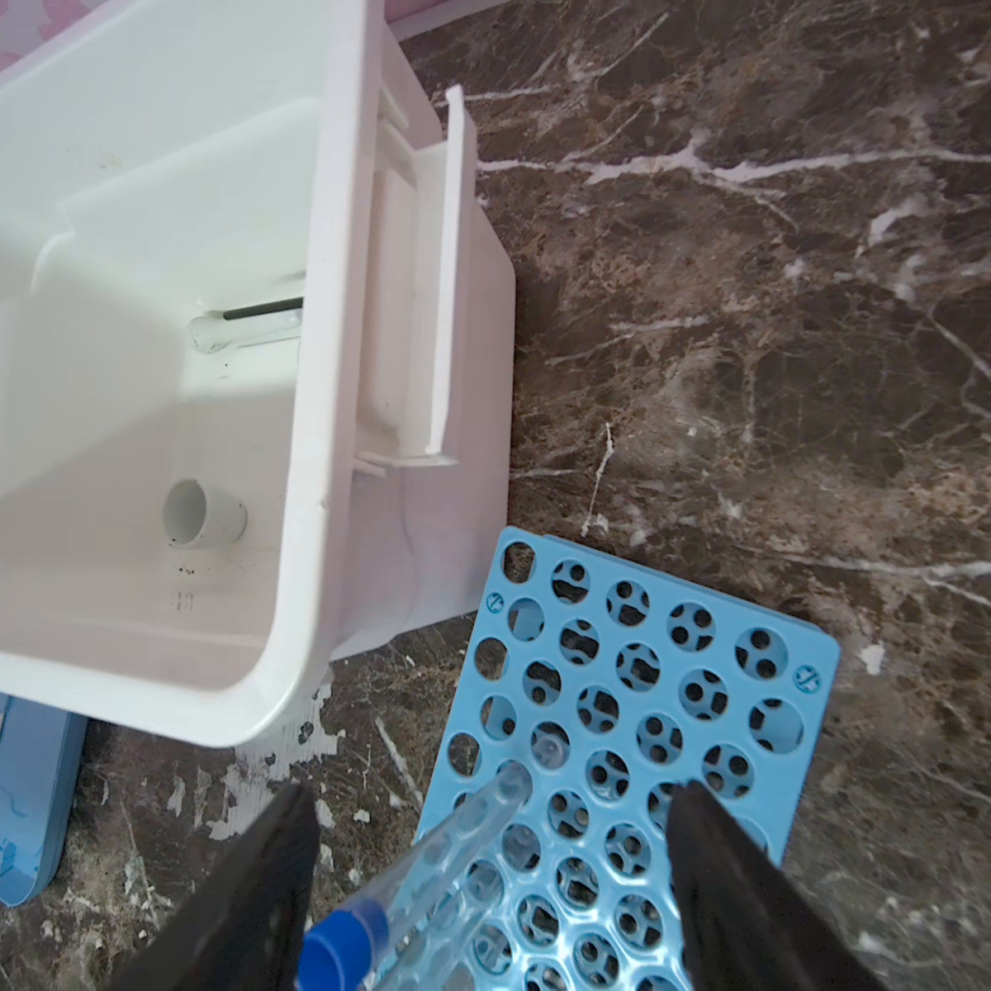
Suppose the image is cut down the middle and the two halves trade places. Would the white cup at pixel (x=201, y=513) then sit in the right-hand half? Answer in JSON.
Answer:
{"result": "yes"}
Which direction, left or right, should a viewer glance to move from the white cup at pixel (x=201, y=513) over to the tube at pixel (x=445, y=857) in this picture? Answer in JSON.
Answer:
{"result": "right"}
Suppose a person claims the tube at pixel (x=445, y=857) is closer to the lens than the white cup at pixel (x=201, y=513). Is that person wrong or right? Answer in JSON.
Answer:
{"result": "right"}
For an observer way out past the tube at pixel (x=445, y=857) and the white cup at pixel (x=201, y=513), facing the camera, which would be the foreground object, the white cup at pixel (x=201, y=513) or the tube at pixel (x=445, y=857)? Answer in JSON.
Answer:
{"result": "the white cup"}
